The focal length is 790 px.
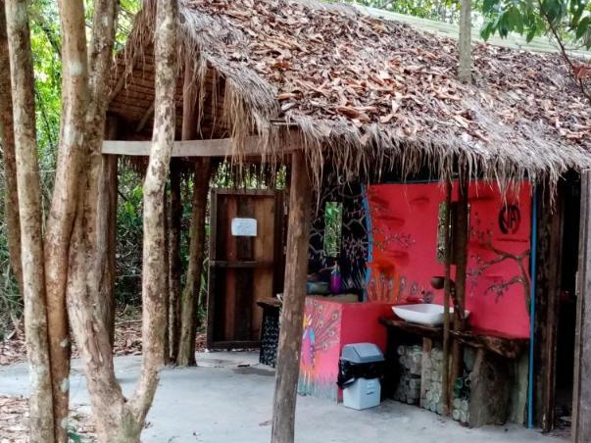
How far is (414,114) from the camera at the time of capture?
5875 millimetres

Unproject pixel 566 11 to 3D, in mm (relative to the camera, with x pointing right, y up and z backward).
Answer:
(1397, 1084, -4019)

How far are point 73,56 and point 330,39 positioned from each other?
4720 mm

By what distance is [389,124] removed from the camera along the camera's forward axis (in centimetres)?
556

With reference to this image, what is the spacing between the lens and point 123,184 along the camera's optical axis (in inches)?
491

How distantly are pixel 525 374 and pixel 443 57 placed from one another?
307 cm

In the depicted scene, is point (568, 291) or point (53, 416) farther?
point (568, 291)

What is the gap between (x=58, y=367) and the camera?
2316 millimetres

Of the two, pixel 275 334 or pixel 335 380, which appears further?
pixel 275 334

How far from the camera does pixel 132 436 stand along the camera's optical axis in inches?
89.8

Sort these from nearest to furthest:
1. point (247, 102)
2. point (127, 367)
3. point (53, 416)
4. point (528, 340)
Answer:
point (53, 416), point (247, 102), point (528, 340), point (127, 367)

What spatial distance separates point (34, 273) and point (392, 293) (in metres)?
6.45

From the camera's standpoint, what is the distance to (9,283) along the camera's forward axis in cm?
1026

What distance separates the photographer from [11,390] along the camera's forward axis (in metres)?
7.51

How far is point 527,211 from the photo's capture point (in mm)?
6780

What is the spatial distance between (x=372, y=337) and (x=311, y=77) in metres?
2.95

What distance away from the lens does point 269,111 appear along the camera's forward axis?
5.29m

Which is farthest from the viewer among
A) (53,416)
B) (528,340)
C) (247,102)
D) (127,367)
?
(127,367)

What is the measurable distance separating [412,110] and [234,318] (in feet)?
16.9

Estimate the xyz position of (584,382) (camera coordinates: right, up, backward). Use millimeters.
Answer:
(2085, -1163, -5513)

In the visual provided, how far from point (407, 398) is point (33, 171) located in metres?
5.78

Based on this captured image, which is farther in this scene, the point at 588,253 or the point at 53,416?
the point at 588,253

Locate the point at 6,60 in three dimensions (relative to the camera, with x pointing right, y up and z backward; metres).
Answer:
(-1.12, 0.63, -3.22)
